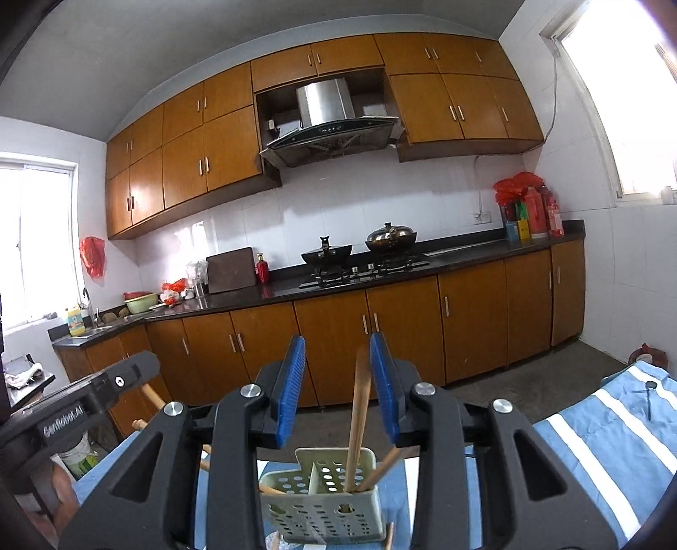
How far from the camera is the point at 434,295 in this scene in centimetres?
127.5

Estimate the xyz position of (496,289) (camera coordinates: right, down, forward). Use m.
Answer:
(0.860, 0.079, 1.242)

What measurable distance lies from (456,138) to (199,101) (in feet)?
5.954

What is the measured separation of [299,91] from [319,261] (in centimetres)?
117.2

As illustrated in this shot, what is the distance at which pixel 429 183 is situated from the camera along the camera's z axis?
1745mm

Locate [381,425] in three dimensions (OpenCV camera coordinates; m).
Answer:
(0.222, 0.789, 1.195)

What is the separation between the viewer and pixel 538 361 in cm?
126.0

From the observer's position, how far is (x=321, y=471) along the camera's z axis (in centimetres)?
22.2

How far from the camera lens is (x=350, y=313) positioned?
4.320ft

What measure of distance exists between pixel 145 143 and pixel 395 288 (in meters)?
2.184

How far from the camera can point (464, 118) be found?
132.3 centimetres

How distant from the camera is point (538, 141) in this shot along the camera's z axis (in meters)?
1.292

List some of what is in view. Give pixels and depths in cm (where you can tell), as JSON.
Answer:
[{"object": "long light wooden utensil handle", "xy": [359, 419]}, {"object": "thinner wooden stick", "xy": [383, 465], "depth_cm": 14.2}]

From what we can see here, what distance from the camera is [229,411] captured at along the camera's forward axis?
6.1cm

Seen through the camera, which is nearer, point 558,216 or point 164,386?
point 558,216

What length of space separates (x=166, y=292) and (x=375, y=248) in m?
1.690

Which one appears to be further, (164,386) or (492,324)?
(164,386)

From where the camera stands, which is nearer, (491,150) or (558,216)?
(558,216)
